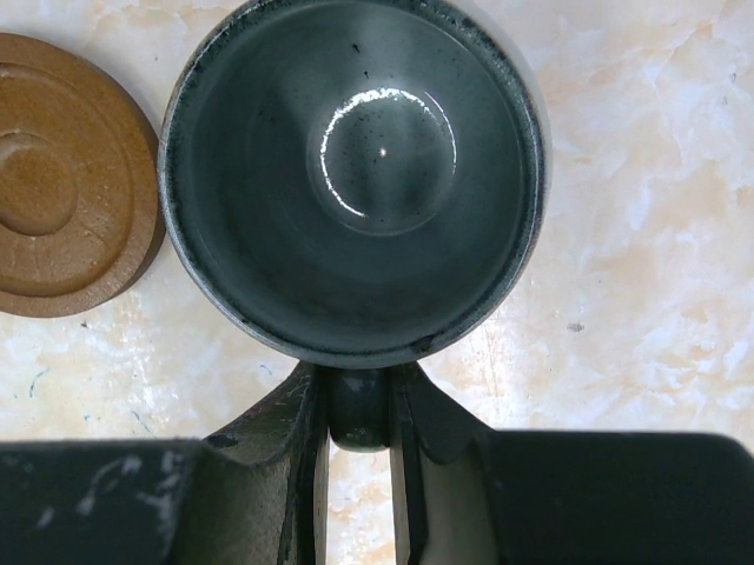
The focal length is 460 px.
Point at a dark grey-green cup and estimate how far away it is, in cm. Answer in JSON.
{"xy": [355, 150], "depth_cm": 12.3}
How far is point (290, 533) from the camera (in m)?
0.072
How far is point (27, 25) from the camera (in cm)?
17.6
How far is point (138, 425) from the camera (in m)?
0.216
